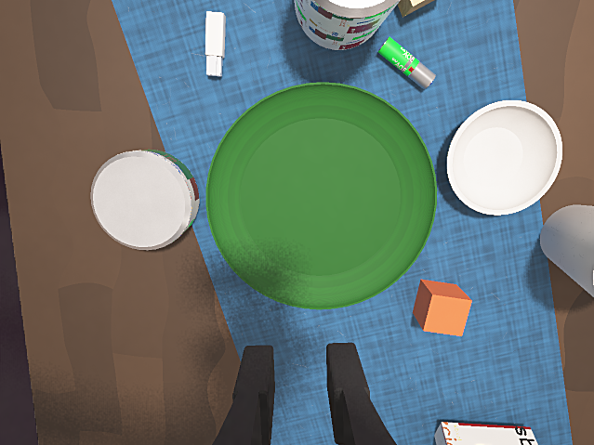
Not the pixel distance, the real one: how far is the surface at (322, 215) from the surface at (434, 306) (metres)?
0.127
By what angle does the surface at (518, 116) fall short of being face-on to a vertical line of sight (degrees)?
47
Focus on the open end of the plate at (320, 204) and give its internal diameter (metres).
0.198
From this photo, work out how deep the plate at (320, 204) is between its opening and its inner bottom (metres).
0.014
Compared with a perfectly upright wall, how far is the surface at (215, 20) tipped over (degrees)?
90
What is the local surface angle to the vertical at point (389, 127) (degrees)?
66
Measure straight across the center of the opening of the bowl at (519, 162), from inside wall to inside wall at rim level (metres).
0.085
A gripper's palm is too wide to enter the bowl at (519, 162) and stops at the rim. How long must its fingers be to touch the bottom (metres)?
0.020
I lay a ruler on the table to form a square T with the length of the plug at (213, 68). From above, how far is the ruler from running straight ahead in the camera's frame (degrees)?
85
